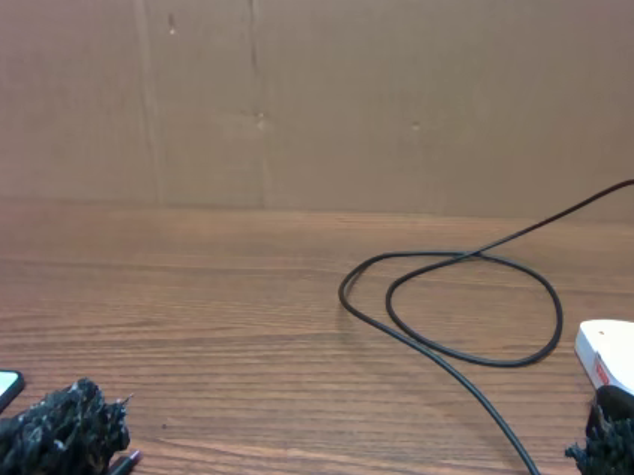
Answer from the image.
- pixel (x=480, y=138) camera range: 0.57 m
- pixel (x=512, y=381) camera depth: 0.35 m
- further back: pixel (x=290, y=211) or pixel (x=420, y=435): pixel (x=290, y=211)
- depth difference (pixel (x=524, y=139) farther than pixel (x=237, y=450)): 0.25 m
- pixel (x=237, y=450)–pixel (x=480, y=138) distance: 0.44 m
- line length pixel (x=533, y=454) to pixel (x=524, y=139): 0.38 m
